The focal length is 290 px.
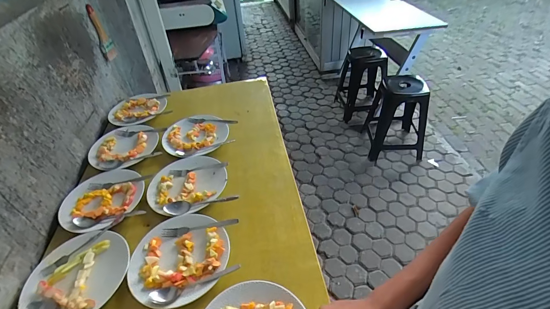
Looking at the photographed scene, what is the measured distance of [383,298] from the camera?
0.384 metres

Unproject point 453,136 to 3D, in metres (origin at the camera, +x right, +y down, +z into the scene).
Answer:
(1.524, -0.155, 2.482)

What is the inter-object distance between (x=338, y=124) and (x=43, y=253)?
78.22 inches

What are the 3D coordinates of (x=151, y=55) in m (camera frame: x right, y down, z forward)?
(-0.598, -0.483, 1.416)

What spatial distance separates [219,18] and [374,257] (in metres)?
1.655

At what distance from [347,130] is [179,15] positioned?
4.598 feet

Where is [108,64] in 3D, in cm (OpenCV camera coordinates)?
(-66.9, -36.1, 117.3)

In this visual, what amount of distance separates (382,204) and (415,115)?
98.5cm

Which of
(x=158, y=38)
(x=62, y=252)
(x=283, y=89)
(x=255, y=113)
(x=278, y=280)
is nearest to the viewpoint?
(x=278, y=280)

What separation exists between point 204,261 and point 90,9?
1.032 m

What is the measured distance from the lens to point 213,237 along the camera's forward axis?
622 millimetres

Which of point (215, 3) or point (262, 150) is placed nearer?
point (262, 150)

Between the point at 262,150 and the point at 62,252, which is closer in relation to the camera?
the point at 62,252

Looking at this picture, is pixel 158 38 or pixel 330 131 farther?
pixel 330 131

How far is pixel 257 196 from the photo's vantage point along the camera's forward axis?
0.719m

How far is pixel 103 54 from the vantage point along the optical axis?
113.1 centimetres

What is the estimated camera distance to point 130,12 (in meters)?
1.206

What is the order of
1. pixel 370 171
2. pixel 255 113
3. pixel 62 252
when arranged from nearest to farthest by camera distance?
pixel 62 252 → pixel 255 113 → pixel 370 171

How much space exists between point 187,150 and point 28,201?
0.378m

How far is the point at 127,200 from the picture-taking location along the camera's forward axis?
732mm

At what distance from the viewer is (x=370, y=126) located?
2.184 meters

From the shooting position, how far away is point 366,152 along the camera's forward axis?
6.680 feet

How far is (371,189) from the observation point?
176.4 centimetres
